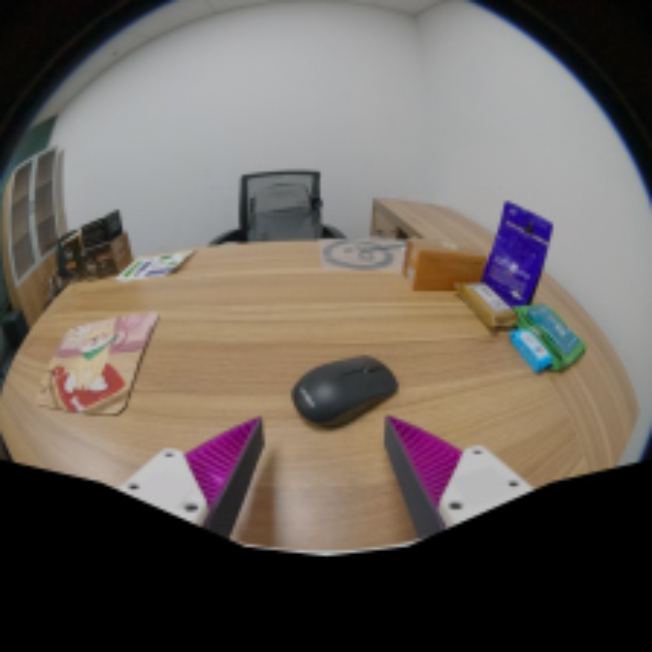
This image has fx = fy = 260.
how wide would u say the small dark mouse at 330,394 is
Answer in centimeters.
5.8 cm

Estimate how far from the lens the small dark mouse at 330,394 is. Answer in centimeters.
21.7 cm

